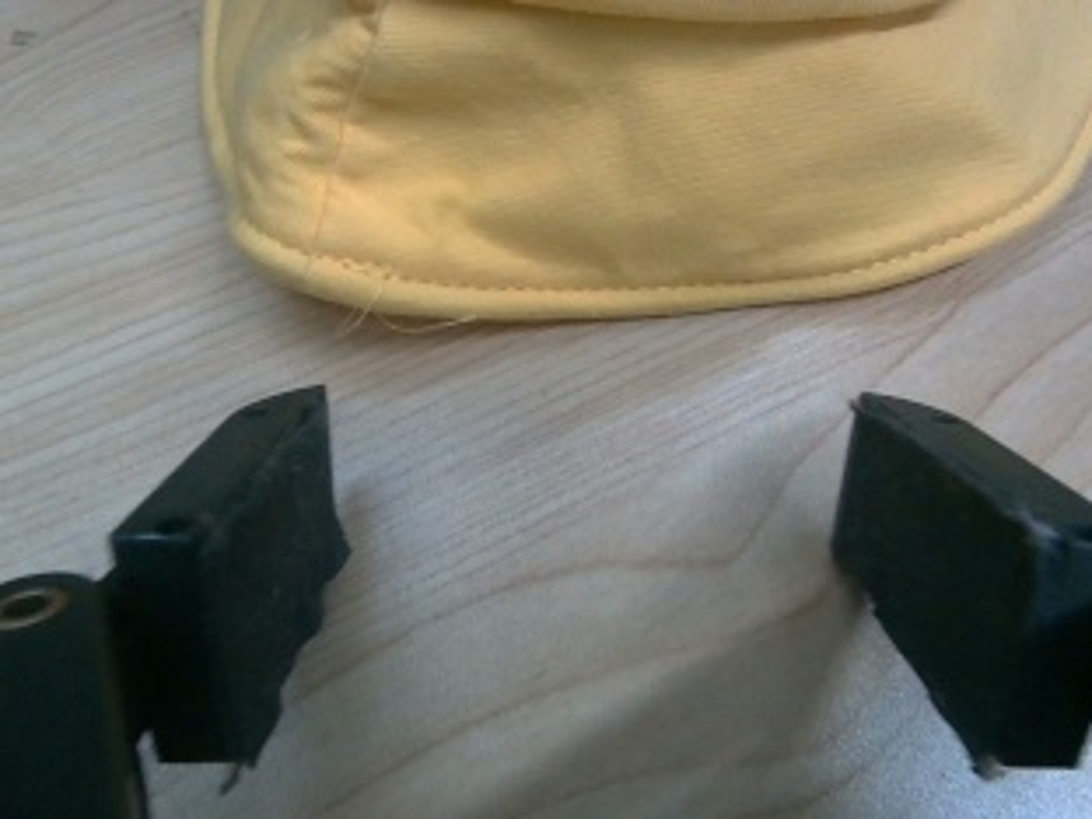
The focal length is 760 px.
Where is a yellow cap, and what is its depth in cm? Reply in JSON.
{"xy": [498, 159], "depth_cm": 10.3}
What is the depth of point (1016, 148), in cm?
11.9
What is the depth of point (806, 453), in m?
0.113
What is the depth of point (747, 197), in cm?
10.9
